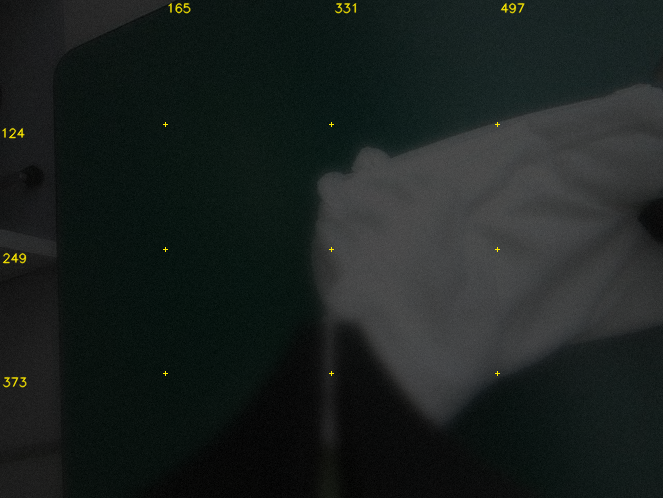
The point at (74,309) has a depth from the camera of 49.7 cm.
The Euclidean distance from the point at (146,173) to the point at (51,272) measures 124.7 cm.
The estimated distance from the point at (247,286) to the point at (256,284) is 0.9 cm.
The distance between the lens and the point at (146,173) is 50.2 cm.
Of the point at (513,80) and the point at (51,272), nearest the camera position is the point at (513,80).
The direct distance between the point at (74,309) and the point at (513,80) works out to 44.3 cm.
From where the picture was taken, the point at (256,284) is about 43.3 cm away.
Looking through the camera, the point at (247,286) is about 43.6 cm away.
